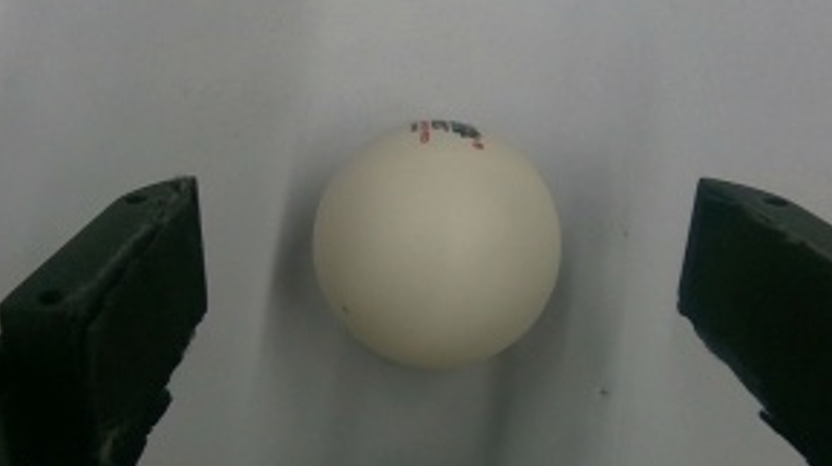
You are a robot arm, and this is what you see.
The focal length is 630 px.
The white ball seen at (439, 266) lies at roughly 90mm from the camera.
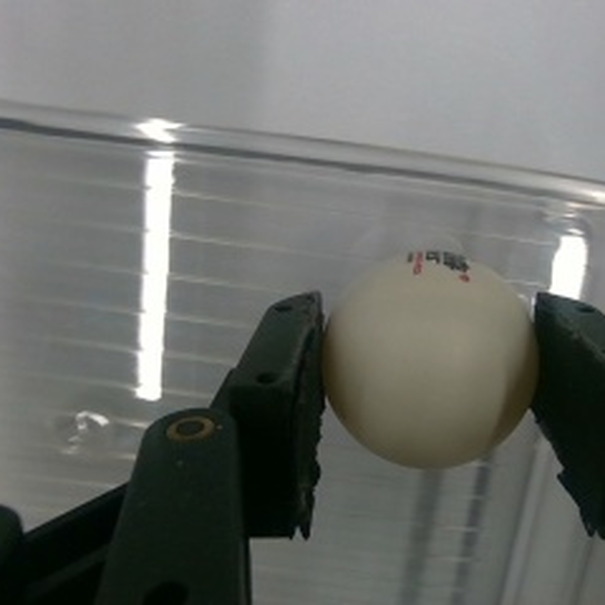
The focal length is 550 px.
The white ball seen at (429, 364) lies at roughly 74mm from the camera.
